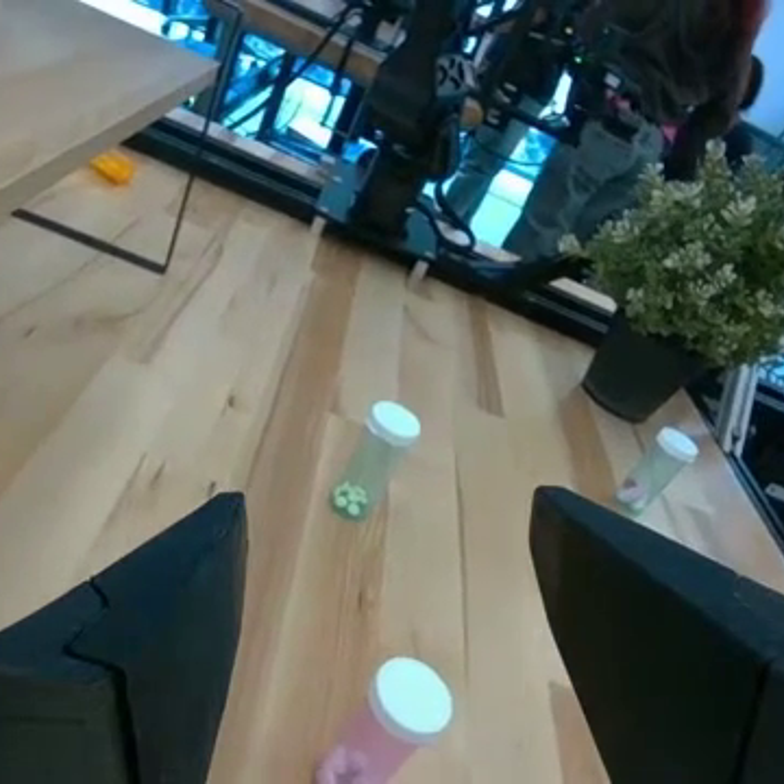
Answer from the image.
For the fingers to point straight at the pink white-capped bottle near (399, 721), how much horizontal and vertical travel is needed? Round it.
1 cm right and 11 cm down
what depth is the pink white-capped bottle near (399, 721) at
Round it.
22 cm
